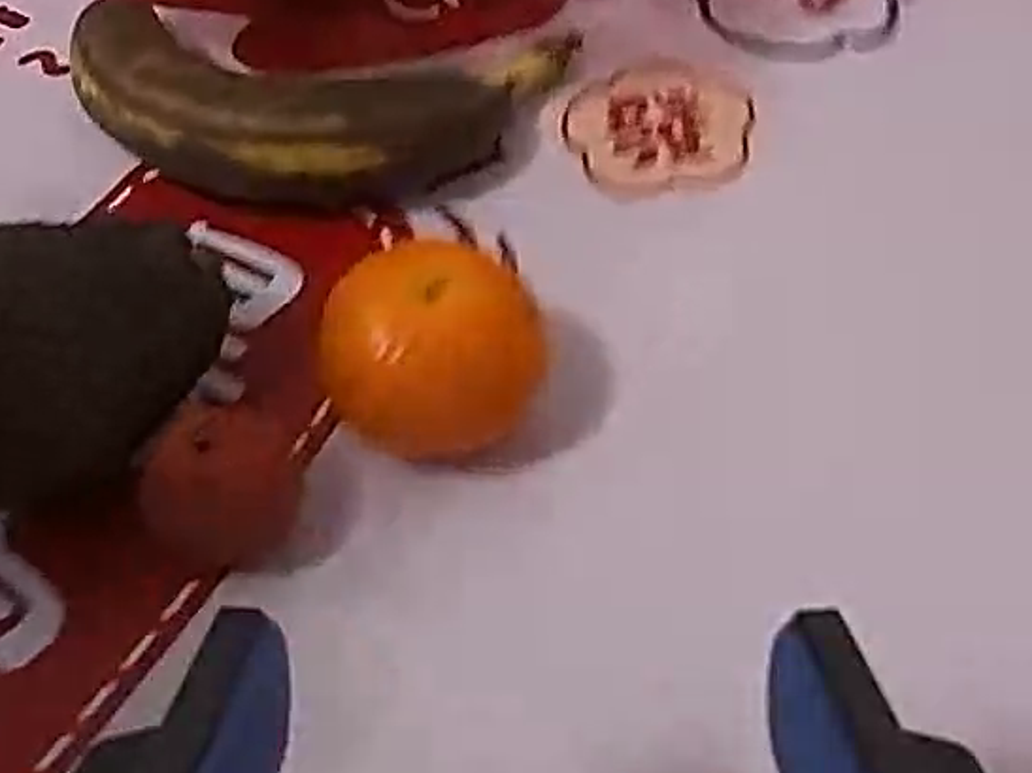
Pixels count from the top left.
Suppose the wrist-camera picture is spun 180 degrees. Of the overripe banana or the small red fruit at [221, 479], which ends up closer to the image's top?
[A] the small red fruit [B] the overripe banana
Answer: [A] the small red fruit
If the items were listed from top to bottom as they appear in the image, would the overripe banana come after the loose tangerine at [431, 345]?
[A] no [B] yes
Answer: [A] no
From the camera's view, the dark avocado is on which side of the loose tangerine at [431, 345]: right or left?
[A] right [B] left
Answer: [B] left
If the dark avocado is the target, which direction of camera turn would worsen the aim, left or right?
[A] left [B] right
Answer: [B] right
Were the wrist camera rolled upside down about its lens axis, would the loose tangerine at [431, 345] show up to the left or right of the small red fruit at [221, 479]?
[A] left [B] right
Answer: [A] left
A person stands in front of the camera, facing it. Which of their hands, right or left, is farther from the overripe banana?
[A] left [B] right
Answer: [A] left
